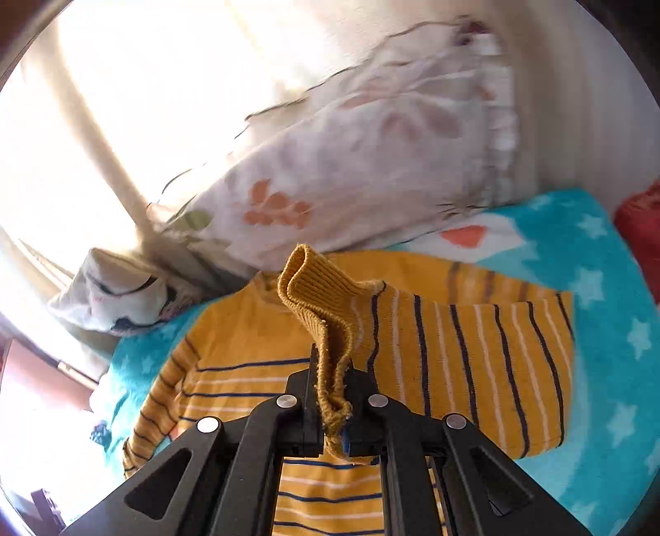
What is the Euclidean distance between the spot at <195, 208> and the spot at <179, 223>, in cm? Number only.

4.0

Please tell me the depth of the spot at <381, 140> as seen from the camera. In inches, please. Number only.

7.9

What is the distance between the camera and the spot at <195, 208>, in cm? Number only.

26.1

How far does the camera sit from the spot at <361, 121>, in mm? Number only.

191

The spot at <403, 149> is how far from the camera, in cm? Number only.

20.6

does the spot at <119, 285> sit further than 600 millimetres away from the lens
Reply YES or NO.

NO

